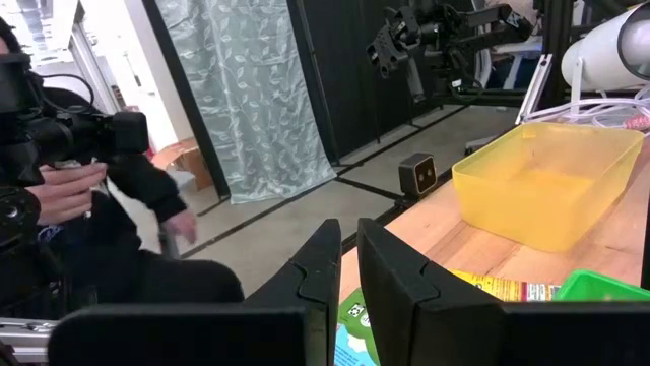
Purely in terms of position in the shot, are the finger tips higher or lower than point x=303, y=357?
Higher
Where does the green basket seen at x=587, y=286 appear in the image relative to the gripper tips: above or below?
Below
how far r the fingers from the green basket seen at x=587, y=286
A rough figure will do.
About 0.20 m
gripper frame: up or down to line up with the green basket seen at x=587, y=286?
Down
